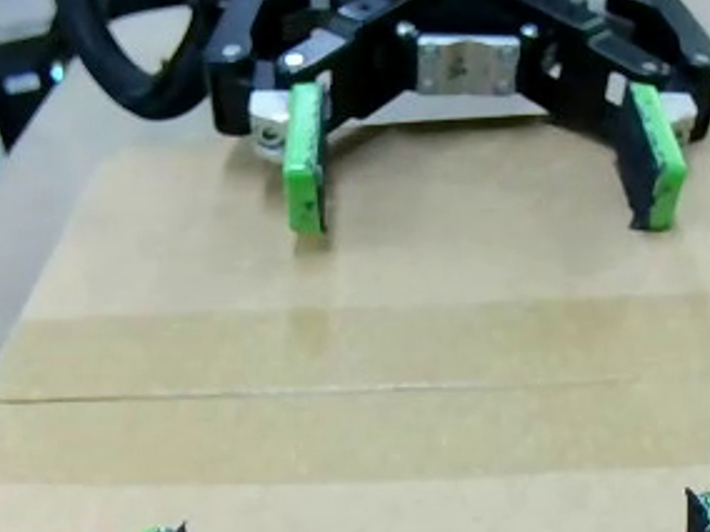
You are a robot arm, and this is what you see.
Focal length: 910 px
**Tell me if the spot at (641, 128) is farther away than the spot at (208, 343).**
Yes

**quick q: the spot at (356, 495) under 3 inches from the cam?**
No

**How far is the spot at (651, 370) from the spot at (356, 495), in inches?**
My estimate is 2.6 inches.

